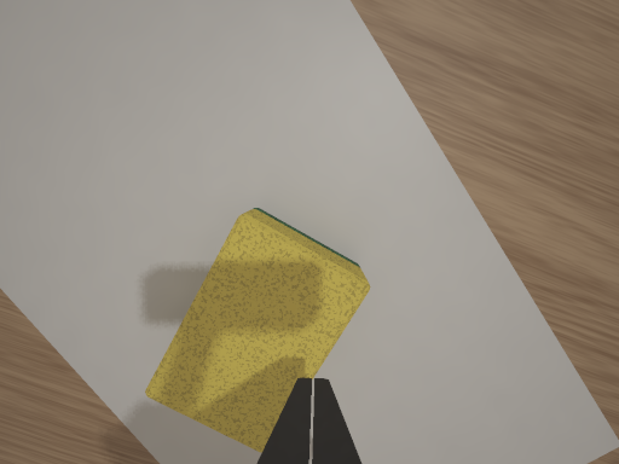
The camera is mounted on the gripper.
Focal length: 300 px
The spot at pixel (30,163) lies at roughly 14 cm from the camera.
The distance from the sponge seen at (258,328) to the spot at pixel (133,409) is 10 cm.
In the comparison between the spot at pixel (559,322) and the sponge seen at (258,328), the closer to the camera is the sponge seen at (258,328).
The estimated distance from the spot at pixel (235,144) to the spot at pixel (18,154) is 10 cm.
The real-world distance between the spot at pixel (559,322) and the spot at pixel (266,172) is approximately 16 cm.
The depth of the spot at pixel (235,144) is 14 cm.
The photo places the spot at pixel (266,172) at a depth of 14 cm.
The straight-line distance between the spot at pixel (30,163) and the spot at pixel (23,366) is 11 cm.
